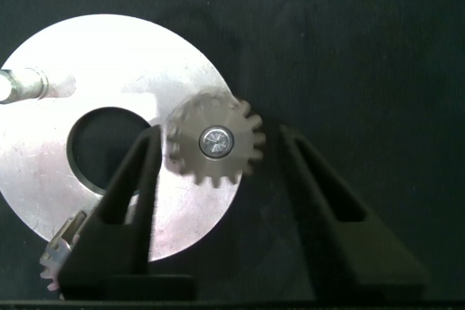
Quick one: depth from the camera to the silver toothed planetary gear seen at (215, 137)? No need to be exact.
12 cm
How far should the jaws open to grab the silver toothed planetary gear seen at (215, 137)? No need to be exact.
4 cm
